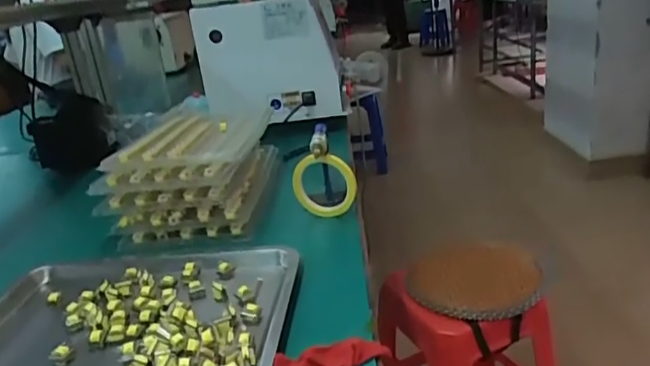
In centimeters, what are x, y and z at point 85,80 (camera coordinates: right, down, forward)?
(-58.6, -25.1, 132.2)

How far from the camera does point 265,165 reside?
1.049 meters

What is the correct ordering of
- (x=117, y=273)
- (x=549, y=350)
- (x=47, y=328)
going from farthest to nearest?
(x=549, y=350), (x=117, y=273), (x=47, y=328)

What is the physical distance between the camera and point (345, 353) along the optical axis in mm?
519

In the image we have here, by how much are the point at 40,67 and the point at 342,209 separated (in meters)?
2.135

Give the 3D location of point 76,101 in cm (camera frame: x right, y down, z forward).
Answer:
(-53.4, -17.6, 116.1)

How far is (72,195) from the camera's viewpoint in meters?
1.107

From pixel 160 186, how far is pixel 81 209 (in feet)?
1.166

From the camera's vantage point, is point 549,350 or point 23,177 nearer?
point 549,350

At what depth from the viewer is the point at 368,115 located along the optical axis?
2.773 meters

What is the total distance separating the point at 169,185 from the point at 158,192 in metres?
0.020

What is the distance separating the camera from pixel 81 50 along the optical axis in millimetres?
1286

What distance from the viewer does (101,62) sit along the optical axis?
133.3cm

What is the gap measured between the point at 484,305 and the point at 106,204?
699 mm

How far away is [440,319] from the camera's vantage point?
102.9cm

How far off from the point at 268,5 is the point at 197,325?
0.722 meters

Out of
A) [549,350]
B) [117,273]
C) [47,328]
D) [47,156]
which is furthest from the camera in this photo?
[47,156]

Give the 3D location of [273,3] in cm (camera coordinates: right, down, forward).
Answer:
(-10.5, -36.9, 111.4)

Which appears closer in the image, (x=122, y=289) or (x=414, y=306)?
(x=122, y=289)

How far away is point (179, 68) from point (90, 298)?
189.8cm

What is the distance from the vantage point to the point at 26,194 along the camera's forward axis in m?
1.174

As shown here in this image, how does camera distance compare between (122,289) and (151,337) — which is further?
(122,289)

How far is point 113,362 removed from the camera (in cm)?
56.7
